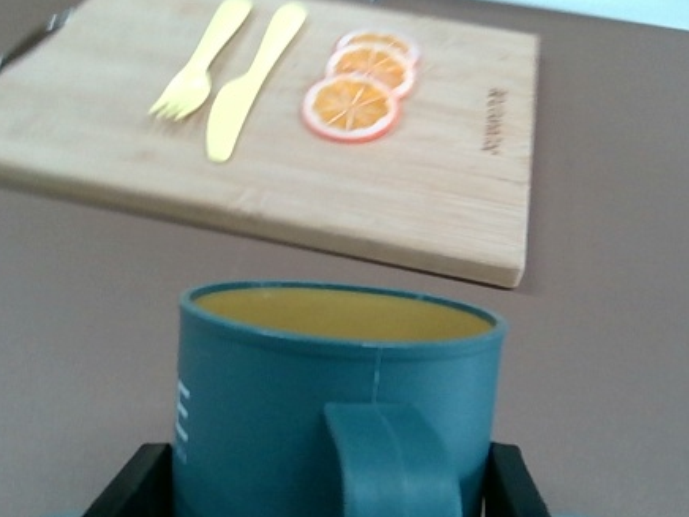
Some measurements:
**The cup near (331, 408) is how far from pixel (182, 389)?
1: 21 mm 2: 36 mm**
2: 36 mm

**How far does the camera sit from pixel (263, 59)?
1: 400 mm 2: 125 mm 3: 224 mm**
1: 400 mm

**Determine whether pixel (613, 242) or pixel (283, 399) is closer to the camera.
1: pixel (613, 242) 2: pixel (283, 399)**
2: pixel (283, 399)

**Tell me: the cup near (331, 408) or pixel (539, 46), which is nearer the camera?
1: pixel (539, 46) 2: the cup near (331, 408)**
2: the cup near (331, 408)

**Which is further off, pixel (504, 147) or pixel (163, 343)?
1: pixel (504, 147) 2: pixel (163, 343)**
1: pixel (504, 147)

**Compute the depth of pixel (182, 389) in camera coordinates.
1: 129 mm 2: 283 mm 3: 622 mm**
1: 129 mm

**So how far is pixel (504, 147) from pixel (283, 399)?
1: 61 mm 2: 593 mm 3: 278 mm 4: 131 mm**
3: 278 mm

